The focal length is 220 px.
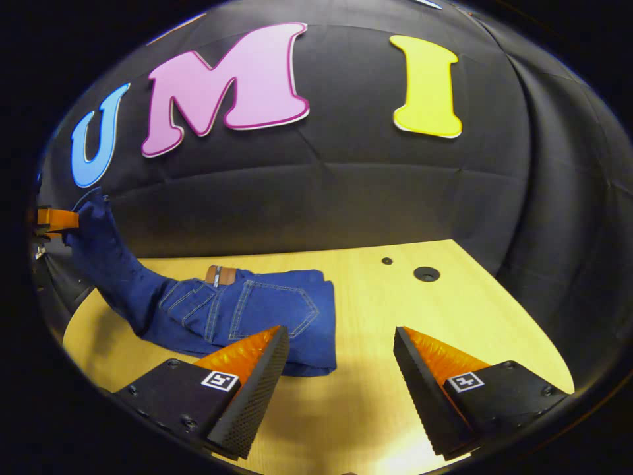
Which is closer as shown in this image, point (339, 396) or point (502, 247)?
point (339, 396)

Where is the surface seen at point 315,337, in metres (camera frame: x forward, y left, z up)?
(0.257, 0.004, -0.153)

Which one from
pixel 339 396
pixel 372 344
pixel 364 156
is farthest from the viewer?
pixel 364 156

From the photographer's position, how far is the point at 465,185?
387mm

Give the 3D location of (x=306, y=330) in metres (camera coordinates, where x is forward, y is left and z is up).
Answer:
(0.267, 0.017, -0.146)

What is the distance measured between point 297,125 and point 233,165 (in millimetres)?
152

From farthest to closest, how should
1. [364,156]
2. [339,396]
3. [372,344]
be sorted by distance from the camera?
1. [364,156]
2. [372,344]
3. [339,396]

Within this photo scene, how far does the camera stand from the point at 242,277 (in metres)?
0.382

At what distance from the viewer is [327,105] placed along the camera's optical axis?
0.311 metres

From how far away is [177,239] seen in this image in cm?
49.7

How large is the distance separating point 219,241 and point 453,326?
541 millimetres

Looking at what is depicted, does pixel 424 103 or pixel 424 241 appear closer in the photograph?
pixel 424 103

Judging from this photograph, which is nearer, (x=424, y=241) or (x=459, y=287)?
(x=459, y=287)

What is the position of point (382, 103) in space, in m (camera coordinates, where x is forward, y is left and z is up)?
(0.304, -0.114, 0.285)

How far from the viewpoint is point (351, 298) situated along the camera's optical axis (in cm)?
35.6

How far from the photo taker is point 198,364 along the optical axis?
0.267 feet

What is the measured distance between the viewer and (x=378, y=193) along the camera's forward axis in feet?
1.369

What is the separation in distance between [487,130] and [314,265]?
553mm

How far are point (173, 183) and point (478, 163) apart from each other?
69.4 centimetres

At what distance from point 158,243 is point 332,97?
61.6 centimetres

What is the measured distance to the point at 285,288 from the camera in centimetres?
35.5

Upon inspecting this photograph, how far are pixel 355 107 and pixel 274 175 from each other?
0.214m

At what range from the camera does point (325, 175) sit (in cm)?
39.7
